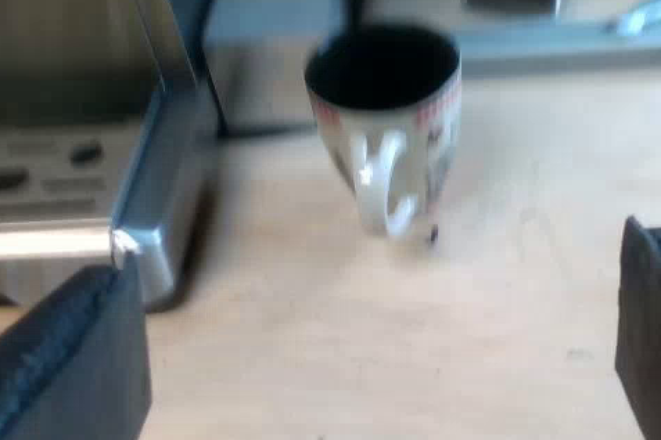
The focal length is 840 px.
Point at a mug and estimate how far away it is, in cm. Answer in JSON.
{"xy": [388, 125], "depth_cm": 41.8}
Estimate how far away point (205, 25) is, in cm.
53.5
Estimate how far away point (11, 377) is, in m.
0.073
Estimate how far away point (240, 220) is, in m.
0.511
